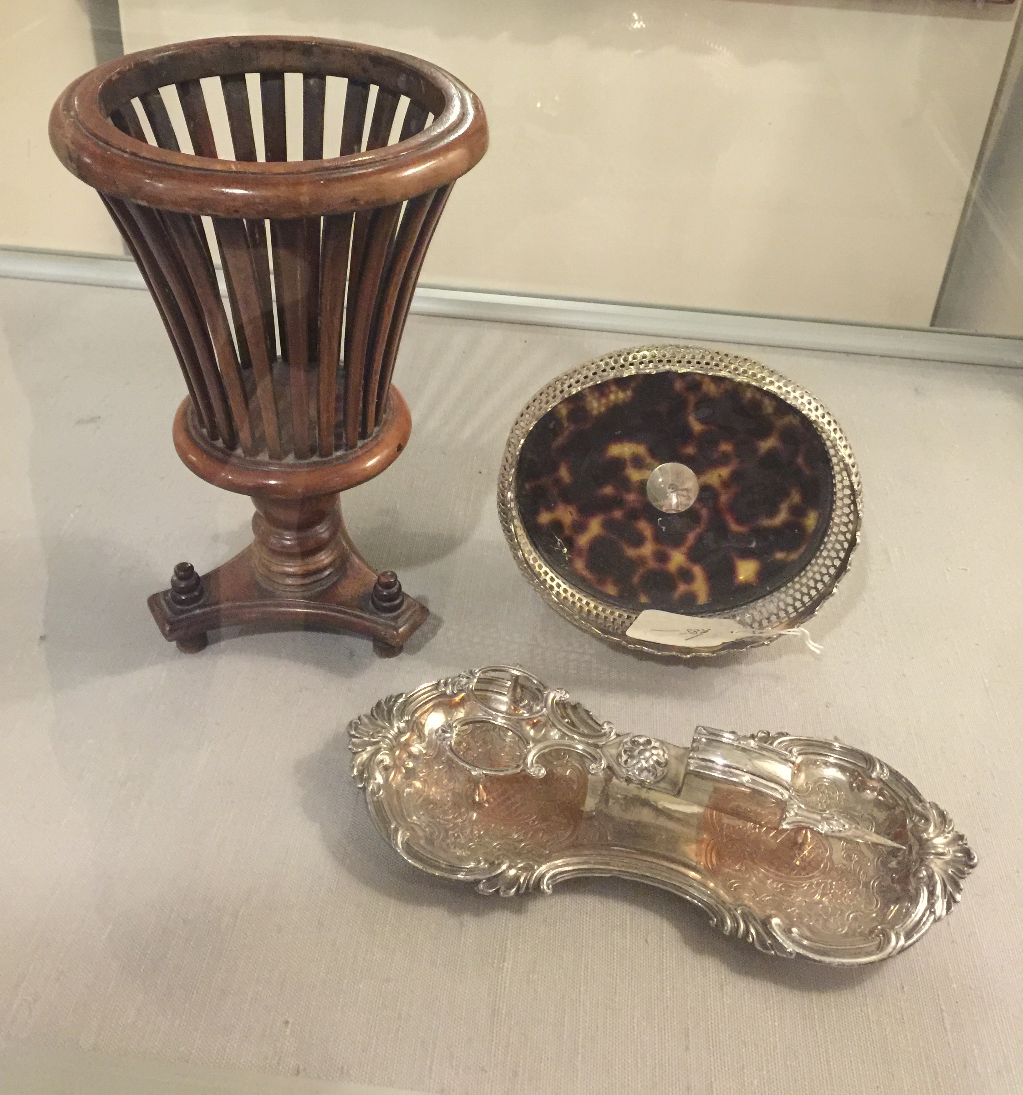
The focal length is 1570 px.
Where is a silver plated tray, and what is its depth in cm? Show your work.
Location: (660, 815)
Endpoints: (353, 749), (962, 885)
Size in the image = √((962 − 353)² + (885 − 749)²) = 624 px
Real size ≈ 23.6 cm
Depth = focal length × real size / size in the image = 1570 × 23.6 / 624 = 59.4 cm
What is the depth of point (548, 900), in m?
0.599
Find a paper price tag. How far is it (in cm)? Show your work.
Location: (686, 629)
Endpoints: (630, 627), (759, 633)
Size in the image = √((759 − 630)² + (633 − 627)²) = 129 px
Real size ≈ 5.4 cm
Depth = focal length × real size / size in the image = 1570 × 5.4 / 129 = 65.7 cm
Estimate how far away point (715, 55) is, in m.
0.860
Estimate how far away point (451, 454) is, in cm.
81.5
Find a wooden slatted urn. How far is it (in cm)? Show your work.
Location: (290, 291)
Endpoints: (260, 37), (304, 624)
Size in the image = √((304 − 260)² + (624 − 37)²) = 589 px
Real size ≈ 22.8 cm
Depth = focal length × real size / size in the image = 1570 × 22.8 / 589 = 60.8 cm
